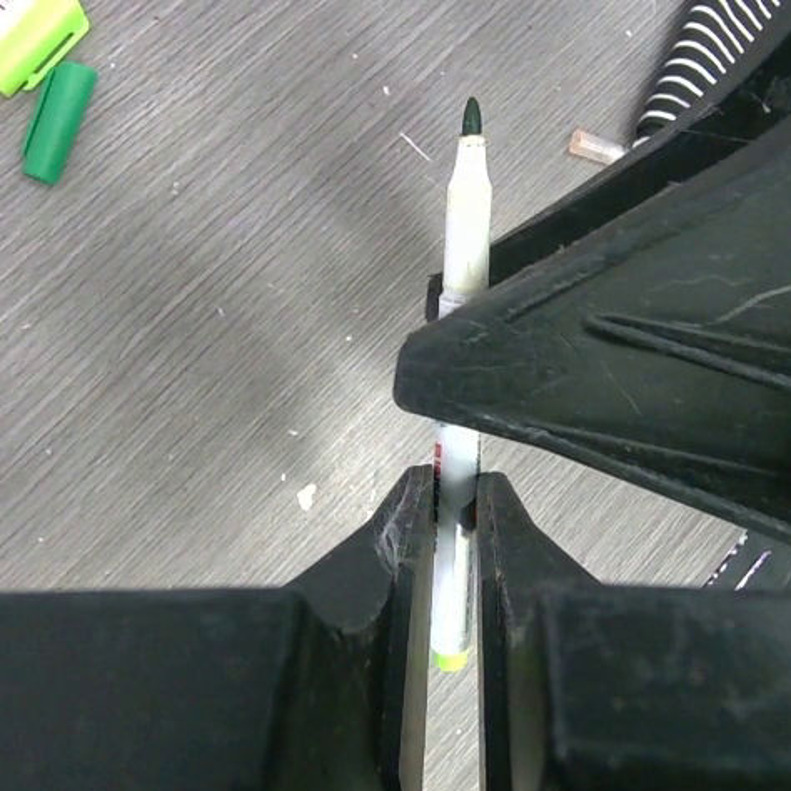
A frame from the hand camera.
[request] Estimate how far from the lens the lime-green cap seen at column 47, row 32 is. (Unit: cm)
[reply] 21.7 centimeters
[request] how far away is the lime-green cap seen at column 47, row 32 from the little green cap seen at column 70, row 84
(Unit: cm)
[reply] 1.8 centimeters
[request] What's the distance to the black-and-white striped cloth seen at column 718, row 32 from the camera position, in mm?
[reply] 305 millimeters
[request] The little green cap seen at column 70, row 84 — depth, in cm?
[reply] 22.0 centimeters
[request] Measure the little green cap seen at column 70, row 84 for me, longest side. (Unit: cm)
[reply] 4.1 centimeters
